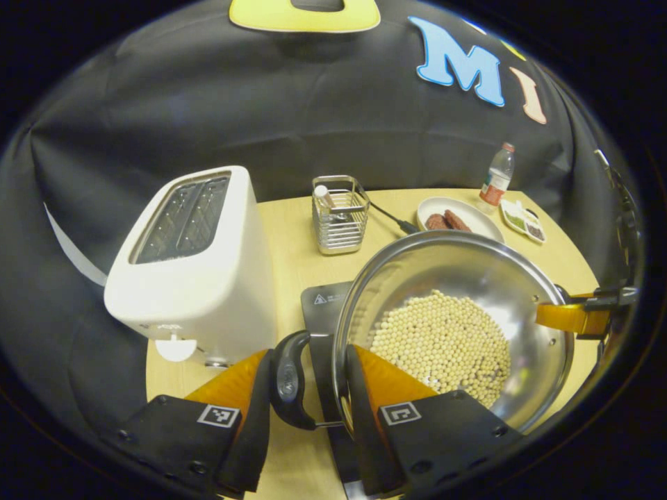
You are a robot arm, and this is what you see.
1. Find the distance between the spot at <387, 99> and the camera. Use inches. Leave out the unit.
12.5
2. What's the camera depth reading for the spot at <324, 343>? Use inches. Leave out the unit.
8.4
3. depth from camera for the spot at <410, 348>
Use inches. Leave out the unit.
7.4
4. Let me know the depth of the spot at <311, 289>. Use inches. Leave out the unit.
10.4
5. what is distance of the spot at <298, 162> to the camera
Use inches. Leave out the unit.
15.5
6. Which is farther from the spot the photo was taken from, the spot at <199, 110> or the spot at <265, 151>?
spot at <265, 151>
